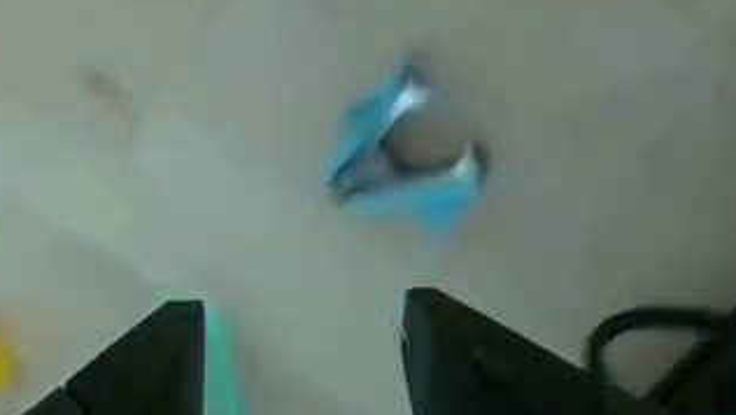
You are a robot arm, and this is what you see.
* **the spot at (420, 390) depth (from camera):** 4 in
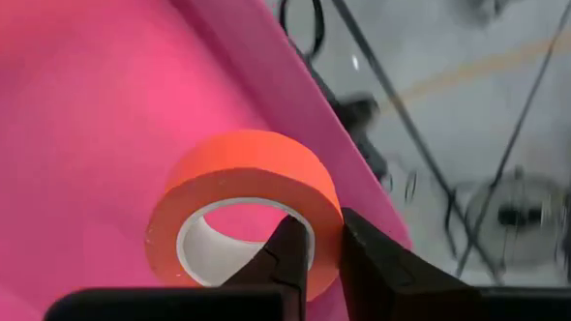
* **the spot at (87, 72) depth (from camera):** 7 in
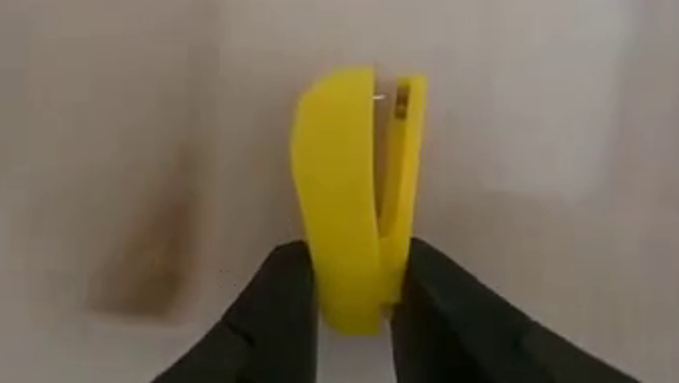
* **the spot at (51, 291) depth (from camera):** 4 in
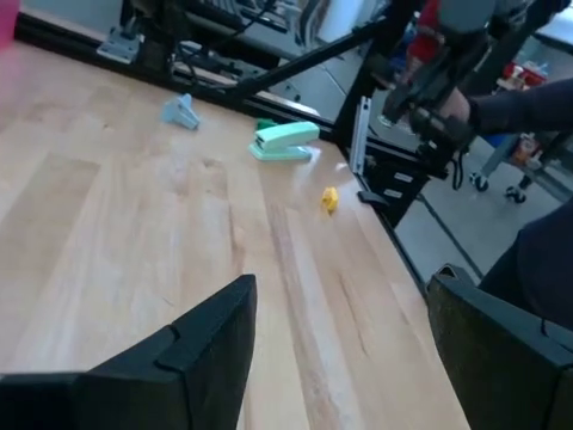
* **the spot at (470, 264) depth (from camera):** 96 in
